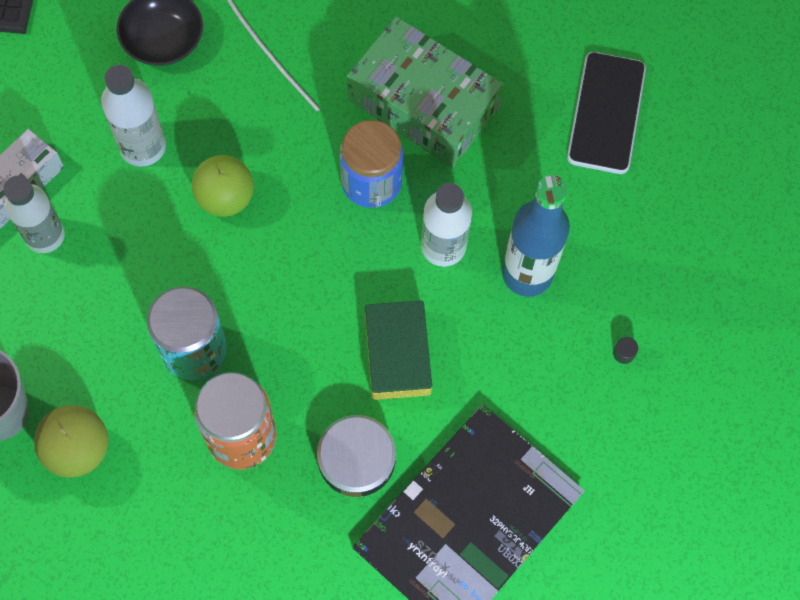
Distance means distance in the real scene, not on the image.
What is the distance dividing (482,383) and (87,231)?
490 millimetres

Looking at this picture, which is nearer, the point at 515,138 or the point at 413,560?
the point at 413,560

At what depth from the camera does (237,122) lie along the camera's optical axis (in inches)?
64.61

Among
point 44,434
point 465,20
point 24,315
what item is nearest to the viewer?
point 44,434

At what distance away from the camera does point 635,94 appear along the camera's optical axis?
1655mm

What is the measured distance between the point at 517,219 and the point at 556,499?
0.305 metres

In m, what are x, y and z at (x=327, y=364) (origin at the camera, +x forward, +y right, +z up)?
(1.539, -0.082, -0.073)

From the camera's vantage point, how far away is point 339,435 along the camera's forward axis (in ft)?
4.840

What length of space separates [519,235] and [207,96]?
0.452 m

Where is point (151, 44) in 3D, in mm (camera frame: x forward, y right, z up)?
(1671, -304, 312)

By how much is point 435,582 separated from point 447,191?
1.361ft

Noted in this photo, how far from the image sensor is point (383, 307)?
152.9cm

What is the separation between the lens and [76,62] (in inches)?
65.55

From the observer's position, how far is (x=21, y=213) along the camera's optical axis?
1485mm

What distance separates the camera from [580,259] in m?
1.589

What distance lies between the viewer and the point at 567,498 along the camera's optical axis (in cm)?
147.7

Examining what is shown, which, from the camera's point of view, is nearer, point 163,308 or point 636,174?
point 163,308
